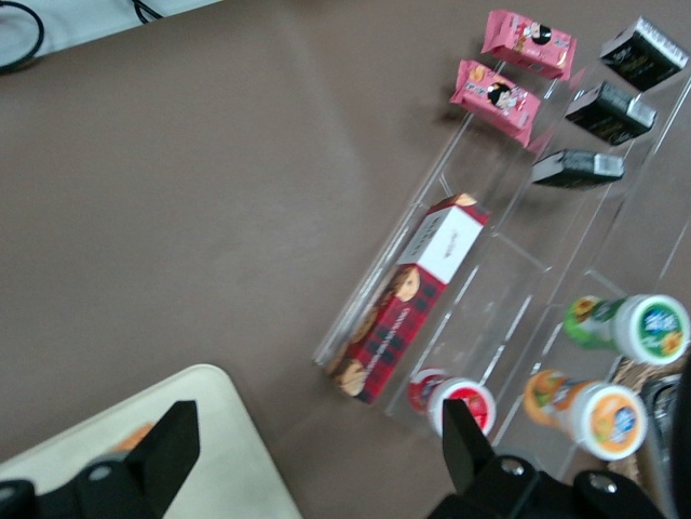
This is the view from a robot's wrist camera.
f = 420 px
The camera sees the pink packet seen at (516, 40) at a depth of 51.6 centimeters.
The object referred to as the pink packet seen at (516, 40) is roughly 11.7 centimeters long.
